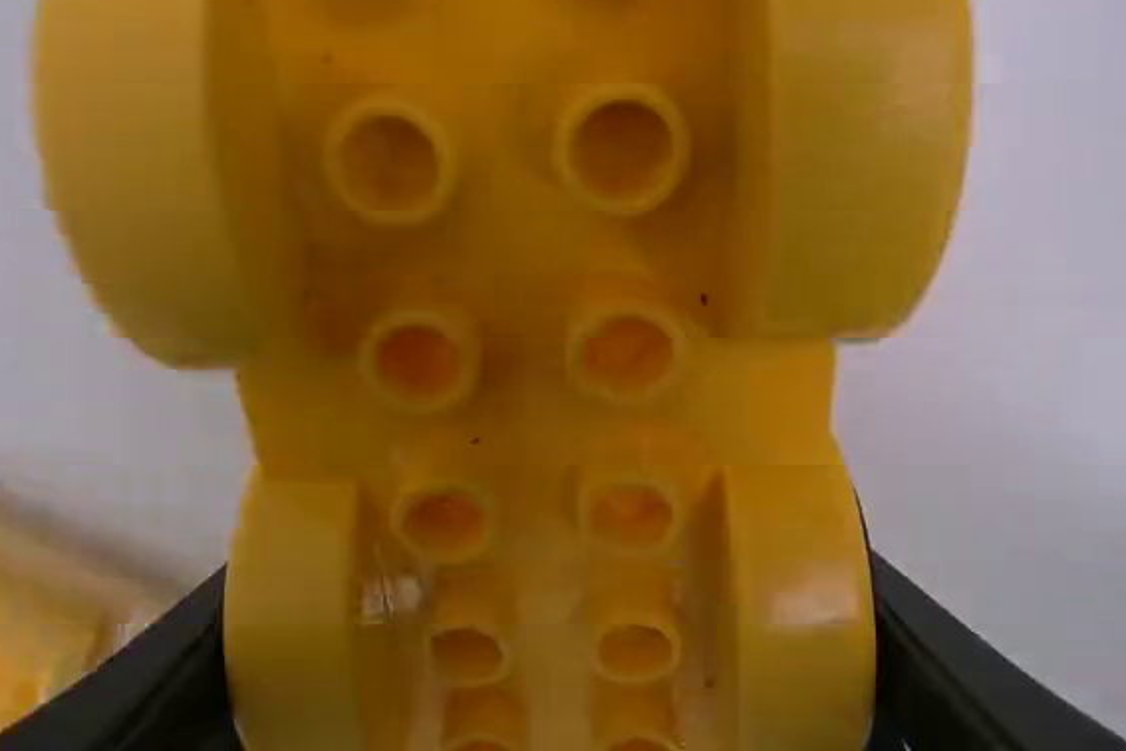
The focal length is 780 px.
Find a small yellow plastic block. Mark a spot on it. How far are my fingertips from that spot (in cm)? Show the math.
Where the fingertips would meet: pixel (547, 563), depth ≈ 9.5 cm
Small yellow plastic block: pixel (515, 126), depth ≈ 6.1 cm
Ahead = object depth - fingertip depth = 6.1 - 9.5 = -3.4 cm
Right of the fingertips ≈ -0.3 cm
Down from the fingertips ≈ -4.7 cm
Distance = sqrt(ahead^2 + right^2 + down^2) = sqrt((-3.4)^2 + (-0.3)^2 + (-4.7)^2) = 5.8 cm
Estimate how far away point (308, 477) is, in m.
0.076
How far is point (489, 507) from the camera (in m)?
0.073
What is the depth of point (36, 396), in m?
0.208
